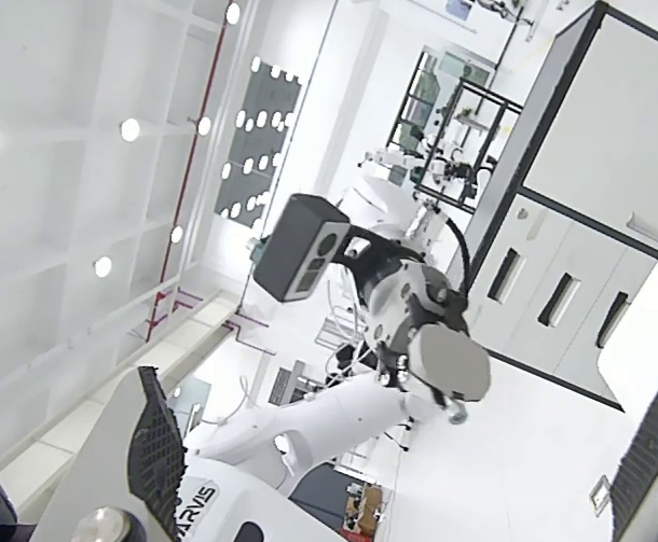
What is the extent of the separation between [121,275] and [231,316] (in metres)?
1.305

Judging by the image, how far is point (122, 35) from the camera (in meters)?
4.664

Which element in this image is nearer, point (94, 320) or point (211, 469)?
point (211, 469)

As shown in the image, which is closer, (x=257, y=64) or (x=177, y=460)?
(x=177, y=460)

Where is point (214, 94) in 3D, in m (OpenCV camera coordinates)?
(-1.214, -1.823, 6.130)

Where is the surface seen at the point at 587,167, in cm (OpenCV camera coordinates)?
(53.2, -22.0, 104.6)

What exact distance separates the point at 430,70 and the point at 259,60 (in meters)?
1.906

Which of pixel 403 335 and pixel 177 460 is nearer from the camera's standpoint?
pixel 177 460

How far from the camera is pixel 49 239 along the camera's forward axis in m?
4.715

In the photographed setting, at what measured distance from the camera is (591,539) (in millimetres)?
2026

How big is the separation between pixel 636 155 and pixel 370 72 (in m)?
5.304

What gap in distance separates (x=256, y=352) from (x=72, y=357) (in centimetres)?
184.3

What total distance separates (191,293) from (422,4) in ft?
13.845

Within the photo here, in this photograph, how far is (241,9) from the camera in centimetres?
600.4

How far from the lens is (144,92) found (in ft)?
16.767

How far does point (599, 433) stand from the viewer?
93.88 inches

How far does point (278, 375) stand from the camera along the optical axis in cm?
630.0

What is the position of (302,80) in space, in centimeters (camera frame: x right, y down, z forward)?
(-29.6, -202.5, 611.4)

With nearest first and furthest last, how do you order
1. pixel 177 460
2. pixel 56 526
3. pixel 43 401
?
1. pixel 56 526
2. pixel 177 460
3. pixel 43 401

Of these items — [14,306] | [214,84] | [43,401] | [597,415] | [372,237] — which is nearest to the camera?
[372,237]

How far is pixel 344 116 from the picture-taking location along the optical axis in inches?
240.15

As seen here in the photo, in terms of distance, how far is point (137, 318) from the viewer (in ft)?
20.444

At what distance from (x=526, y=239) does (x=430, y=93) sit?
493.2cm
